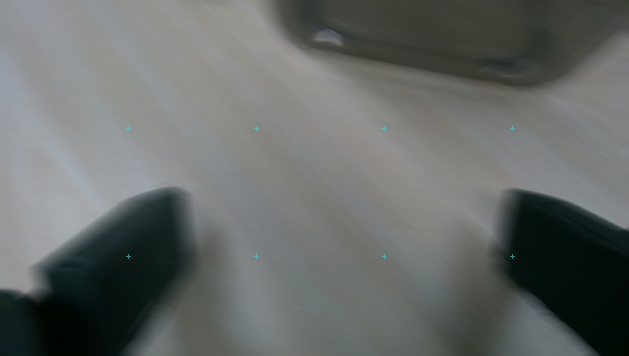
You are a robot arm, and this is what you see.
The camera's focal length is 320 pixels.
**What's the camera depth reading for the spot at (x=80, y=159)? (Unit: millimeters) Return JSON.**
{"estimate_mm": 113}

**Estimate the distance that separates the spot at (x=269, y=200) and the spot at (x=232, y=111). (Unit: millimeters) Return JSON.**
{"estimate_mm": 40}

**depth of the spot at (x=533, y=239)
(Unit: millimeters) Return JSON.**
{"estimate_mm": 74}

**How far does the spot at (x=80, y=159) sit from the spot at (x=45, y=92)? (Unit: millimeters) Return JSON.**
{"estimate_mm": 38}

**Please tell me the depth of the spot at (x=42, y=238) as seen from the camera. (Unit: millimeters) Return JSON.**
{"estimate_mm": 101}

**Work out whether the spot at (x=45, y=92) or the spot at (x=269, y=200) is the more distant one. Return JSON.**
{"estimate": "spot at (x=45, y=92)"}

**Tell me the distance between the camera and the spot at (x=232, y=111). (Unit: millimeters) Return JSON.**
{"estimate_mm": 122}

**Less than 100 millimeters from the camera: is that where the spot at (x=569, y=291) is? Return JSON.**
{"estimate": true}

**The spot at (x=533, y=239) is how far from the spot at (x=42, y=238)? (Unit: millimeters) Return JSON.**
{"estimate_mm": 139}

